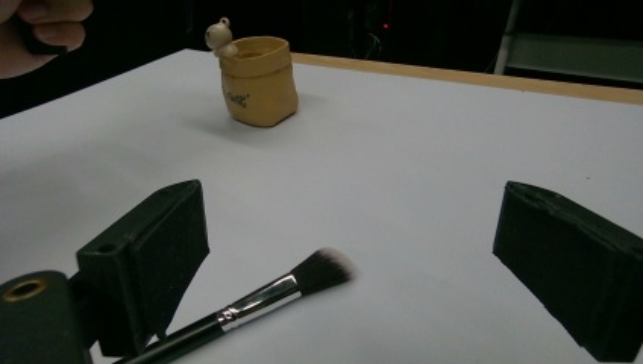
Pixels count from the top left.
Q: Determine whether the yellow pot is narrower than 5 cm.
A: no
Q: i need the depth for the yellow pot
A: approx. 32.6 cm
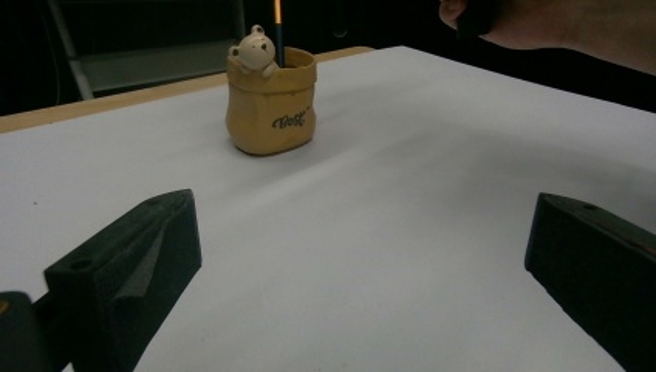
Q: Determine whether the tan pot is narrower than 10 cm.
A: yes
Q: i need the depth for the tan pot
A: approx. 28.2 cm
